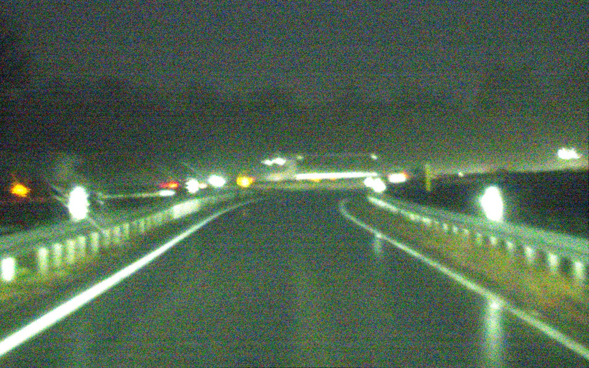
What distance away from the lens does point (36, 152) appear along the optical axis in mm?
77579

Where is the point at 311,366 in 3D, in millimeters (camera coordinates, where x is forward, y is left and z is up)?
(8651, -159, -1526)

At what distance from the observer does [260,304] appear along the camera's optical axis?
12822 millimetres

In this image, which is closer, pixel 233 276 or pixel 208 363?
pixel 208 363

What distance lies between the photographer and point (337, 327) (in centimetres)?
1079

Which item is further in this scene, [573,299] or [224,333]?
[573,299]

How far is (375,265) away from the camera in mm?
18929

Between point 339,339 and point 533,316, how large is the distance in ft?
9.31

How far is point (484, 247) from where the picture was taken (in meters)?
19.0

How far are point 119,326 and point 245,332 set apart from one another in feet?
4.51

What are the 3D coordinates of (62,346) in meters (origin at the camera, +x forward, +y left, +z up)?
(9.61, 2.10, -1.51)

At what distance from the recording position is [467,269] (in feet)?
58.0

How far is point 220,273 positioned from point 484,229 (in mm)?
5207

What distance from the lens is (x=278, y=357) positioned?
906 cm

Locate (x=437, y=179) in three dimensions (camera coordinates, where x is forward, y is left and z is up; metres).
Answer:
(49.04, -6.78, 0.02)

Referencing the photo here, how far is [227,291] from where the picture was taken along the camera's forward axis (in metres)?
14.2

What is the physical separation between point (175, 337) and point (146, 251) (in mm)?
11633

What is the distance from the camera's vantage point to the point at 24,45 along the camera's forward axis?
1129 inches

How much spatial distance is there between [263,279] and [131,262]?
13.4ft

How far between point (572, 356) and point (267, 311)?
370 cm

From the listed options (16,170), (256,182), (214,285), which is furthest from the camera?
(16,170)

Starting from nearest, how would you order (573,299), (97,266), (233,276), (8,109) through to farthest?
(573,299), (233,276), (97,266), (8,109)

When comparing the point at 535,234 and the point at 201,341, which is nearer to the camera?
the point at 201,341
